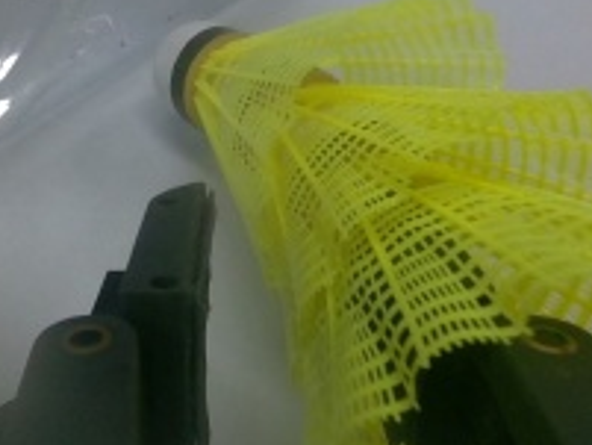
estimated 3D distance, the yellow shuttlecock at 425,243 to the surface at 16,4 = 0.176 m
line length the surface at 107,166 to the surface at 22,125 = 0.031 m
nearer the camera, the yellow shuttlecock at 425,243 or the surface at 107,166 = the yellow shuttlecock at 425,243
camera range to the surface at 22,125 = 0.169 m
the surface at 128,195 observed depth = 0.155 m
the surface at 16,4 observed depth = 0.201 m
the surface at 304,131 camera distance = 0.115 m
